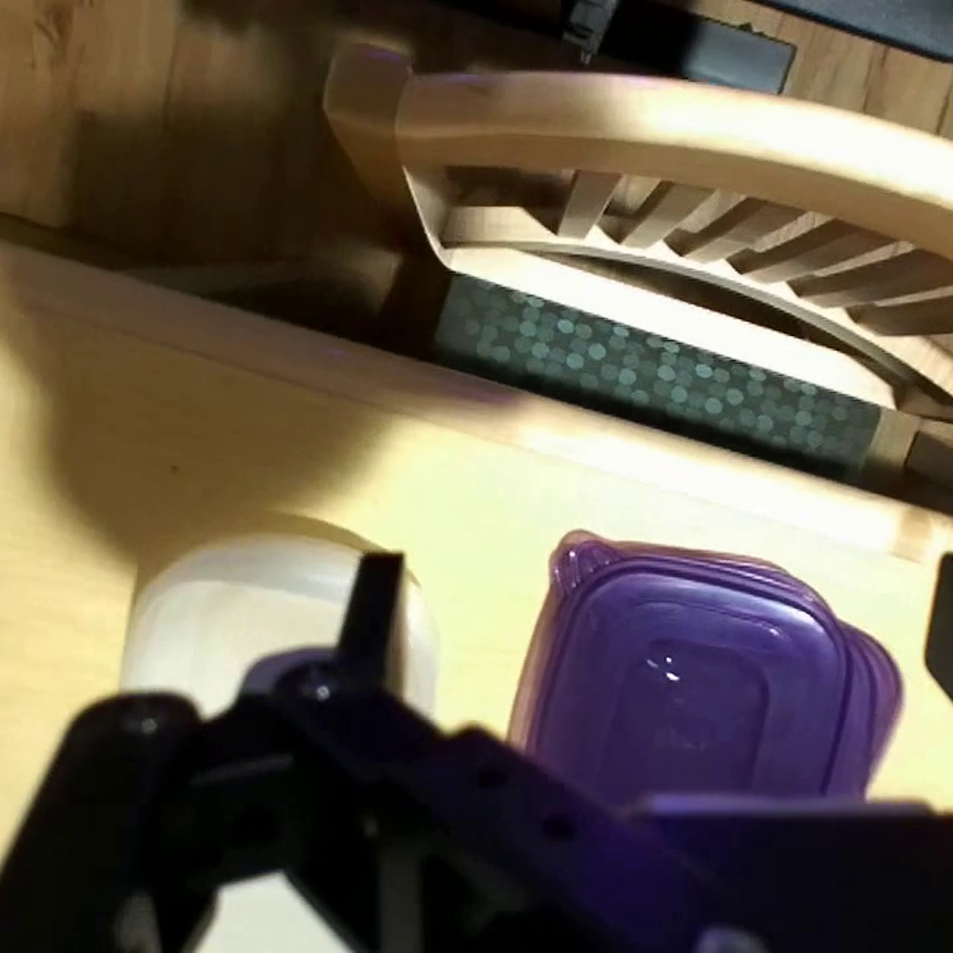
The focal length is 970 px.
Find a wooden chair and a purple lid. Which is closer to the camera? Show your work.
Wooden chair: pixel (821, 174), depth ≈ 38.5 cm
Purple lid: pixel (688, 649), depth ≈ 51.1 cm
Comparison: 38.5 < 51.1
Closer to the camera: wooden chair
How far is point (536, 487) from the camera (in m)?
0.53
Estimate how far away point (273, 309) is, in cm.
84.1
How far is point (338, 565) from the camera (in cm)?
47.6
